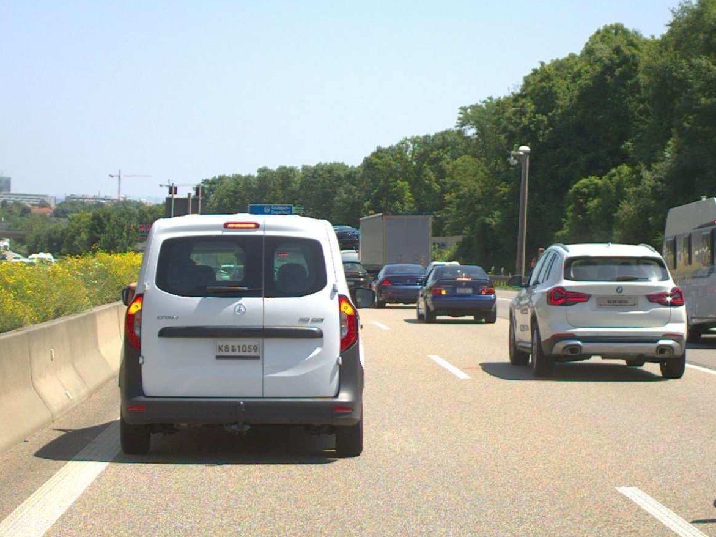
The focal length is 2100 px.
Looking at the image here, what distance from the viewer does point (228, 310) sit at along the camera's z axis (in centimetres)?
1442

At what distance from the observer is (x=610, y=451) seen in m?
16.3

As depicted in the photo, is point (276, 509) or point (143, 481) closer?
point (276, 509)

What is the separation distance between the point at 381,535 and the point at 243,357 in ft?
10.9

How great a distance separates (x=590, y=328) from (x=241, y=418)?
36.8ft

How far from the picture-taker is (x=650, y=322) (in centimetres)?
2497

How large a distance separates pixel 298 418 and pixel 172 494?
157cm

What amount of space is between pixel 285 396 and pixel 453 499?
1.78 meters

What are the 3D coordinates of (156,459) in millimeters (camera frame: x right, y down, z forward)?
(-1447, 1365, 15048)

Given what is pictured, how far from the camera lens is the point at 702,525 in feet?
39.2

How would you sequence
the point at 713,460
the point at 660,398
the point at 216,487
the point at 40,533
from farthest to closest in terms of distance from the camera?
1. the point at 660,398
2. the point at 713,460
3. the point at 216,487
4. the point at 40,533

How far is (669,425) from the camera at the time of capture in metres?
18.9

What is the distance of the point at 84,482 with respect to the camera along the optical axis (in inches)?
542

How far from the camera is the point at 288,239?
14.5m

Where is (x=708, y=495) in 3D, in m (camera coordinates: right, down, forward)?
(2.24, 1.44, 13.37)

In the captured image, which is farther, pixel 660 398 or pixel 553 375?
pixel 553 375

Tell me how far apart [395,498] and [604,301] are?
12251 millimetres

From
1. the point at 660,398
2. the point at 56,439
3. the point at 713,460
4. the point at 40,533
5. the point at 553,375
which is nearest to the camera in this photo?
the point at 40,533

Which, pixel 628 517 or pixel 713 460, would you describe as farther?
pixel 713 460

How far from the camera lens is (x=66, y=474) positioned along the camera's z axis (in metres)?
14.2

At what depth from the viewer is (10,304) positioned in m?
18.6

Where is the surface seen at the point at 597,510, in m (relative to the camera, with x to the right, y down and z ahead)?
(1.43, 1.44, 12.57)

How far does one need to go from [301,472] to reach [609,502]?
2.53 m
